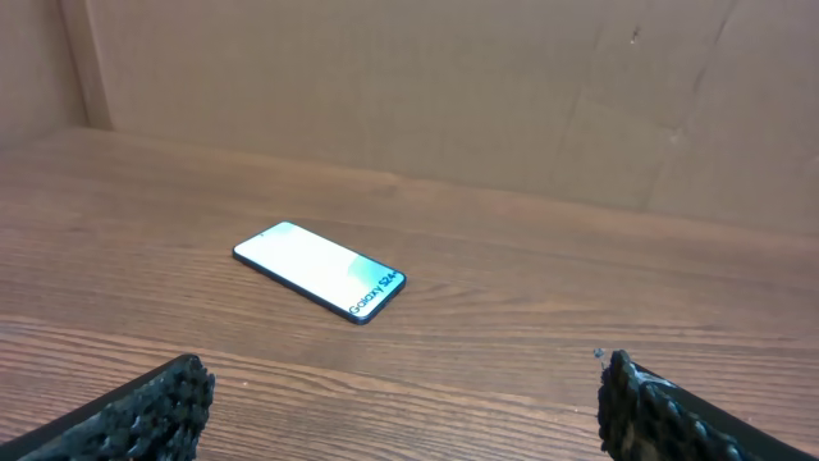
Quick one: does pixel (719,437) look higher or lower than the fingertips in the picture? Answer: In the picture, pixel (719,437) appears lower than the fingertips.
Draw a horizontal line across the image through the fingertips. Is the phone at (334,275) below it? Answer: No.
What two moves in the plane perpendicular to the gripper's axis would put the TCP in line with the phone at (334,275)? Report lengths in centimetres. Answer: You'd move 7.0 cm left and 13.4 cm down.
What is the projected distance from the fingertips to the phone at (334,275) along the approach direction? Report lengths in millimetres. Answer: 257 mm.
